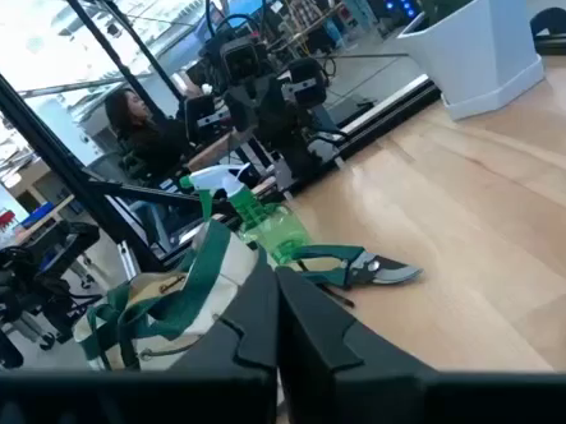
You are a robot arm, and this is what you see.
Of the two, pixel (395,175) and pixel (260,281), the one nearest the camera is pixel (260,281).
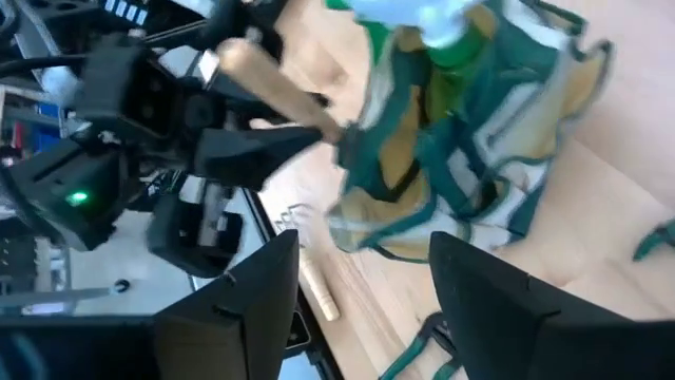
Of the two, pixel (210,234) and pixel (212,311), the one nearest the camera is pixel (212,311).
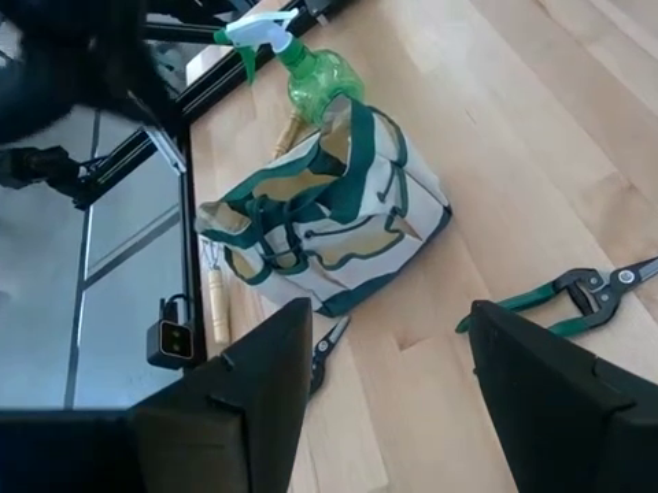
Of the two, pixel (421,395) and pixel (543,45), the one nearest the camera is pixel (421,395).
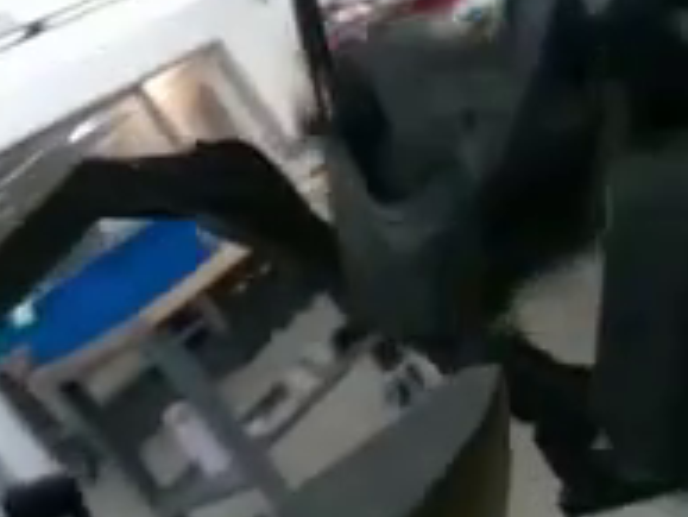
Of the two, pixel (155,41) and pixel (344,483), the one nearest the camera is pixel (344,483).
